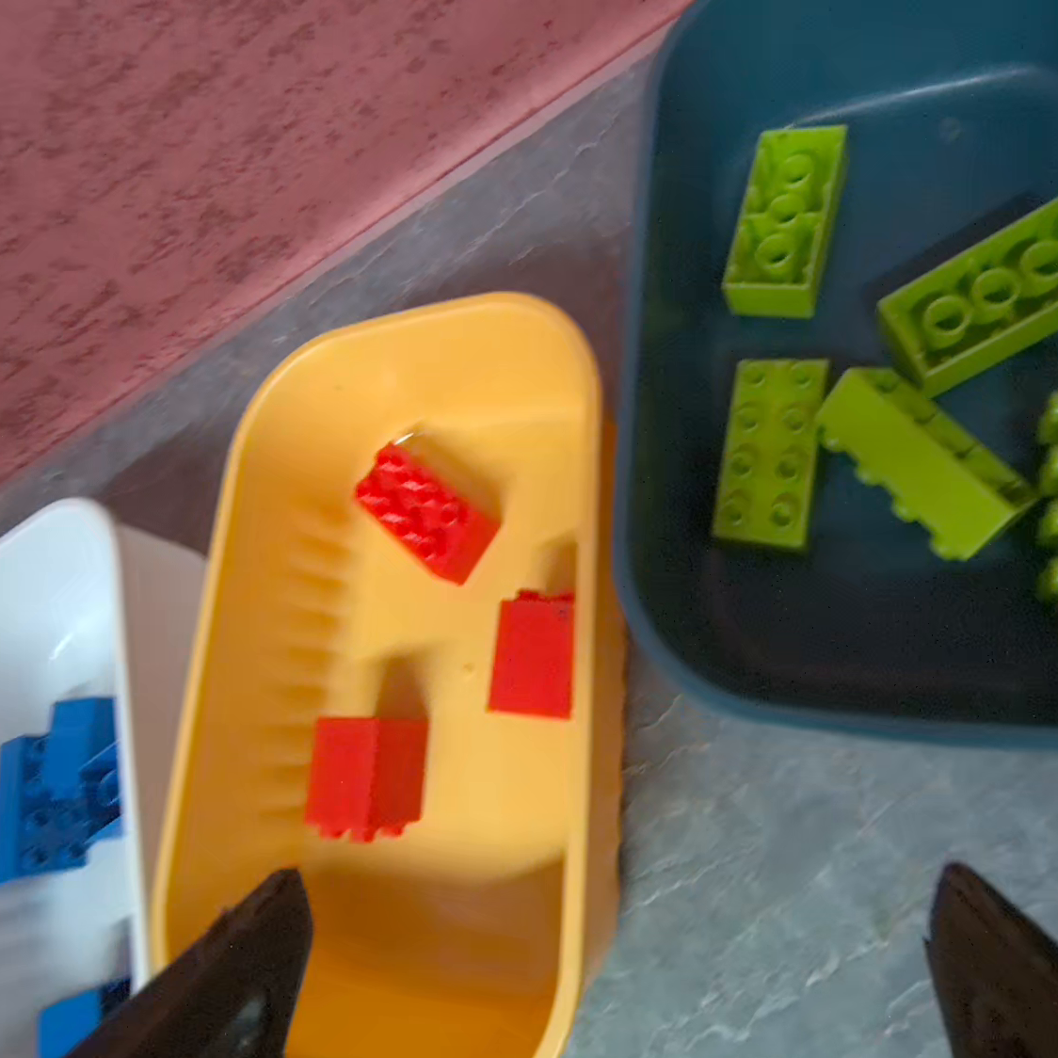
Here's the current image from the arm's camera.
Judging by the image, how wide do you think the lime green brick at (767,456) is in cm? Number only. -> 3.2
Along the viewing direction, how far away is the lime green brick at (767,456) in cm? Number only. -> 22.3
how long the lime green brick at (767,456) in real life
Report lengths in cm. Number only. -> 6.3
